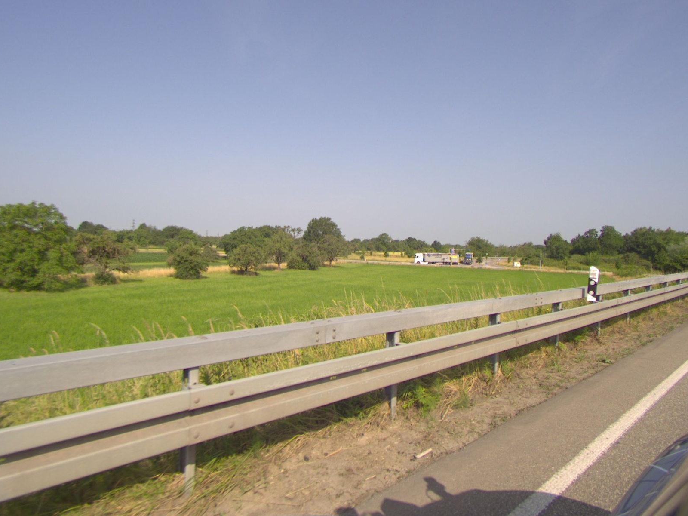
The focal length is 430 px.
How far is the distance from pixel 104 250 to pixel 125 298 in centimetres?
2329

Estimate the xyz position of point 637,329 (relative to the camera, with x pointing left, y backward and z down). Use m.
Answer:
(-6.04, -9.23, 1.42)

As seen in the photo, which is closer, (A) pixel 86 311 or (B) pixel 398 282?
(A) pixel 86 311

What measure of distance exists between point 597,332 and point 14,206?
175 ft

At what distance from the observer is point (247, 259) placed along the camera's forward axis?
7795 centimetres

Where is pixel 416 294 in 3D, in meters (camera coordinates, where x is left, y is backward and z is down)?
(-9.32, -55.87, 4.54)

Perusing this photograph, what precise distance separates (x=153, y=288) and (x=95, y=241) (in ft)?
39.3

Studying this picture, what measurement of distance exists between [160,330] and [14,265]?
88.9 ft

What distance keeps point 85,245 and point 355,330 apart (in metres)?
40.9

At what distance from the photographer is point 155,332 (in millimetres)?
25557

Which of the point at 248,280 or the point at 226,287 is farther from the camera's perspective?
the point at 248,280

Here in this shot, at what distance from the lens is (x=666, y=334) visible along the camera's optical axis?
27.2ft

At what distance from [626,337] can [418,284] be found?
208 ft

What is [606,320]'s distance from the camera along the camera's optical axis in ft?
25.3

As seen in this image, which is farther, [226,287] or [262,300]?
[226,287]

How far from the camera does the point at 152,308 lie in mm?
33761

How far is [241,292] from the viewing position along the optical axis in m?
47.8

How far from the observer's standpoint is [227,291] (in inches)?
1884

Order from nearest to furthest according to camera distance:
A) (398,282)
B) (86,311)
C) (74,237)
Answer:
(86,311) → (74,237) → (398,282)

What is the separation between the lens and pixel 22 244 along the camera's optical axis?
138 feet

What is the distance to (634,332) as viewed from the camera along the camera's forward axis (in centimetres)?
870

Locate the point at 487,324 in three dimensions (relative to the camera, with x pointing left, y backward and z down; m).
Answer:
(-2.88, -8.81, 1.28)

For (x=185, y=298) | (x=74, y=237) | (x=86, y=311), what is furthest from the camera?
(x=74, y=237)
